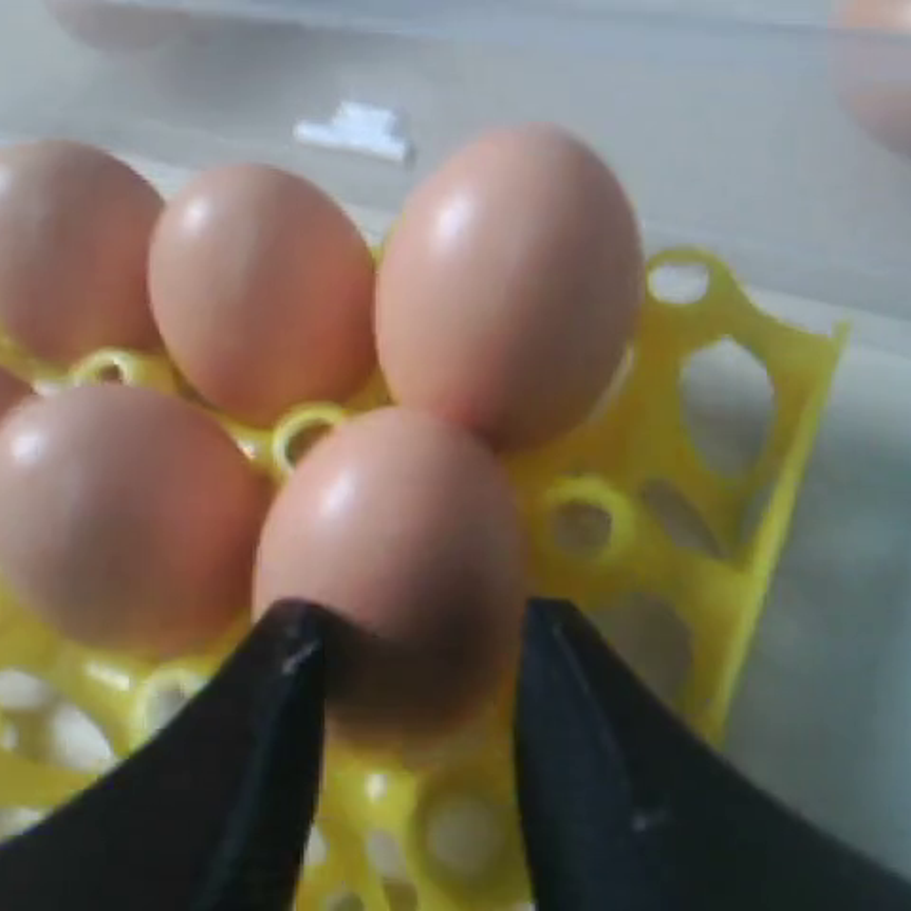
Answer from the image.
**Pushed sideways the short way to the frame's border, which border does the brown egg seen at (x=262, y=266) hit, right or left?**
Left

**Pushing it toward the image centre, which direction does the brown egg seen at (x=262, y=266) go: right or left?**
Right

